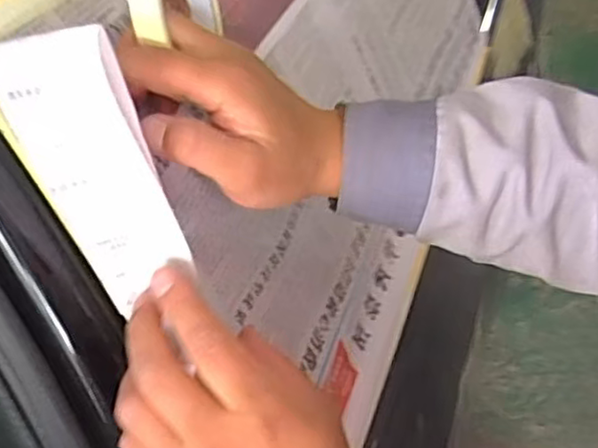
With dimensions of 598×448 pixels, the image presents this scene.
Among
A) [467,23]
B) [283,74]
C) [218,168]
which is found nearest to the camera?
[218,168]

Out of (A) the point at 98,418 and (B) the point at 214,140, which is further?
(A) the point at 98,418

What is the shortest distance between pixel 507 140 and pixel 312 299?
0.632ft

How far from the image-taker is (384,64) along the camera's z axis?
650mm

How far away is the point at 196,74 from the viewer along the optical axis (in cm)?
34.0

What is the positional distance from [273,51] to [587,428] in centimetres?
148.0

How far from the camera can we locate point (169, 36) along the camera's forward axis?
1.142 feet

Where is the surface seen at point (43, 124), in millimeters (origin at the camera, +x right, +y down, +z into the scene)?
(-120, -47, 313)

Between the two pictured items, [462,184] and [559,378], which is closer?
[462,184]

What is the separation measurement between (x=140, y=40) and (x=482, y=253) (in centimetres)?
23.4

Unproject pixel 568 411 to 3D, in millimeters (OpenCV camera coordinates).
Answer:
(667, 464, 1678)

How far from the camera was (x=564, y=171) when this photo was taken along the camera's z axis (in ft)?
1.202

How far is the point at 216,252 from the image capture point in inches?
15.95

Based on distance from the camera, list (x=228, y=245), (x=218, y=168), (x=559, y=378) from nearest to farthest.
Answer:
(x=218, y=168) < (x=228, y=245) < (x=559, y=378)

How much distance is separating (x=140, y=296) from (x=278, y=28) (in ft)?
0.837

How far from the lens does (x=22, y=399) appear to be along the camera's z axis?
34.6cm

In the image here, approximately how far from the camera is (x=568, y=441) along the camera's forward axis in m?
1.621

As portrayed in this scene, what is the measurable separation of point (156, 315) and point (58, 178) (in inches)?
3.25

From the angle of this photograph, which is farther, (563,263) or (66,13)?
(563,263)

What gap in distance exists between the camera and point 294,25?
0.530 meters

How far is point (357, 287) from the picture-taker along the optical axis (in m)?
0.571

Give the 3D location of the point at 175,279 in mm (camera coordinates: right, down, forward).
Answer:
(-60, 27, 327)

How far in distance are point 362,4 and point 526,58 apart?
1.970 ft
